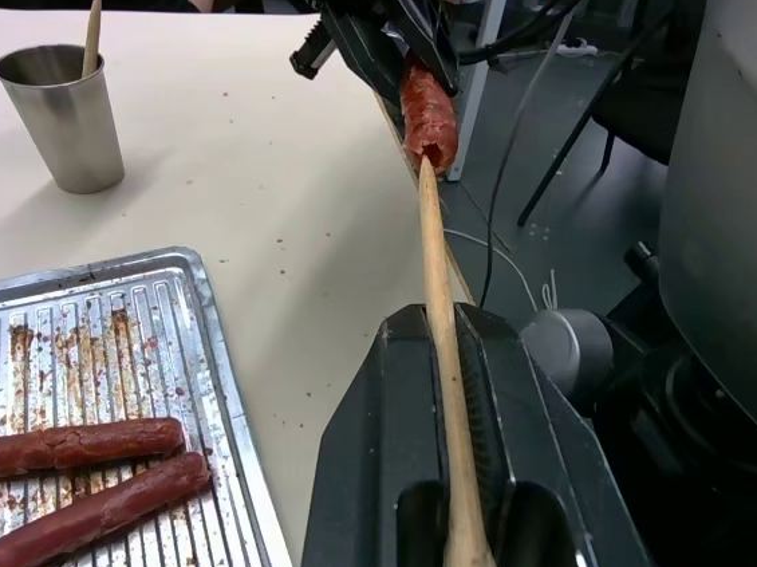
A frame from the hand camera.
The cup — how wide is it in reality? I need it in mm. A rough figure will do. 59 mm
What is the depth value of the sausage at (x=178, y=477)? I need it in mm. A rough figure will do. 235 mm
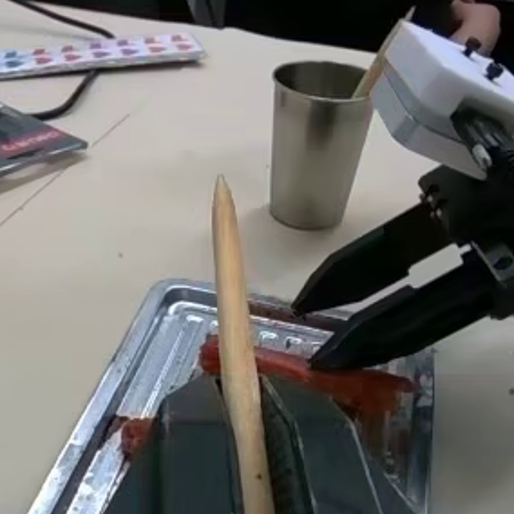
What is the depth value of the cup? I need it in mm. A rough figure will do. 411 mm
